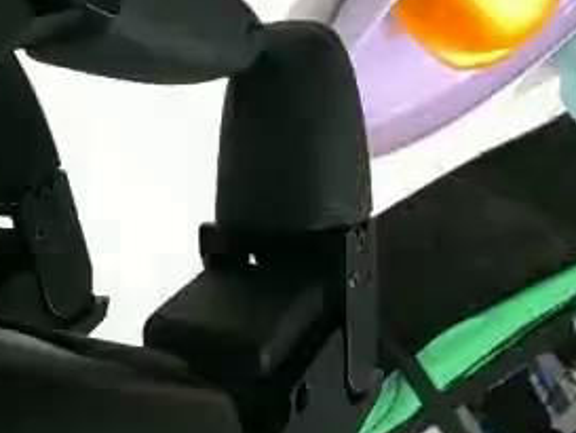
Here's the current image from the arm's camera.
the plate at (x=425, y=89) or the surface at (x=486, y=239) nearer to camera The plate at (x=425, y=89)
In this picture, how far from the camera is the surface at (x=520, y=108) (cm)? 61.0 centimeters
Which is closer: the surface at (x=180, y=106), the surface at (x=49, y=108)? The surface at (x=49, y=108)
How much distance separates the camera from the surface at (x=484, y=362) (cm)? 118.7 centimeters
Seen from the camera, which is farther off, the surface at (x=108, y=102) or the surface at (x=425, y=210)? The surface at (x=425, y=210)
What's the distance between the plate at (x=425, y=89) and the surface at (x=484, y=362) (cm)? 83.9 centimeters
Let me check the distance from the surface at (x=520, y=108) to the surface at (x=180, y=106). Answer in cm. 36.6 centimeters
